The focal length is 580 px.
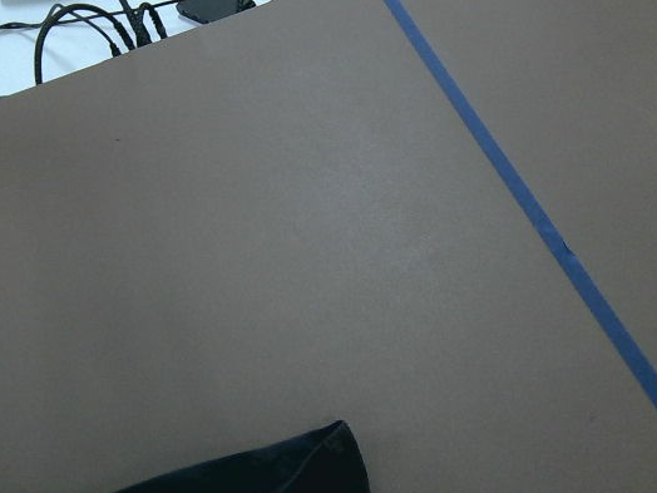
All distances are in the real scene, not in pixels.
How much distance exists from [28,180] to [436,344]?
279mm

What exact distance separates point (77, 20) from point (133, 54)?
0.809 ft

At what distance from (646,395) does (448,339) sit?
0.094 m

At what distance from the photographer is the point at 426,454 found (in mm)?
274

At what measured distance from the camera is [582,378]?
0.282 metres

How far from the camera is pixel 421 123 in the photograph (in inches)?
14.33

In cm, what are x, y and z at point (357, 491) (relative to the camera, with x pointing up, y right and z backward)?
(-11.0, 1.3, -26.5)

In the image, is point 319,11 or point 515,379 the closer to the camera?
point 515,379

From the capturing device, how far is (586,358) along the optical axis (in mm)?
286

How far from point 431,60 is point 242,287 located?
19.9 centimetres

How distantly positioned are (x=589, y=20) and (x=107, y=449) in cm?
39.5

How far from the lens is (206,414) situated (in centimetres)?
29.3

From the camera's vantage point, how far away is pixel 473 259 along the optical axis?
0.317 meters

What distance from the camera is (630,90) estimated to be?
0.358 metres

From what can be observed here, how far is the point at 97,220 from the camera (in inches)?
13.98

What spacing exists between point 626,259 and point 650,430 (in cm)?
8.7

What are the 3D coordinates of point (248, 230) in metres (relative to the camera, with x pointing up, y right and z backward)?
(0.010, -0.047, -0.341)

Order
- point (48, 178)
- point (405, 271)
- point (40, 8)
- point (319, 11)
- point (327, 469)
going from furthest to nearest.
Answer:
point (40, 8), point (319, 11), point (48, 178), point (405, 271), point (327, 469)

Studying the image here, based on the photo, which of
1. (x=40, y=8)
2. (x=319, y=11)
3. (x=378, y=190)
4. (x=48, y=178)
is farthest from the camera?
(x=40, y=8)

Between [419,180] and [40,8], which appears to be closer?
[419,180]

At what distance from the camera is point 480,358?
29.2 centimetres

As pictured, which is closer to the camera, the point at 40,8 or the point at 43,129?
the point at 43,129

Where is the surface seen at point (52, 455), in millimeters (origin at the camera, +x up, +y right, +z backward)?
(-105, -138, -292)
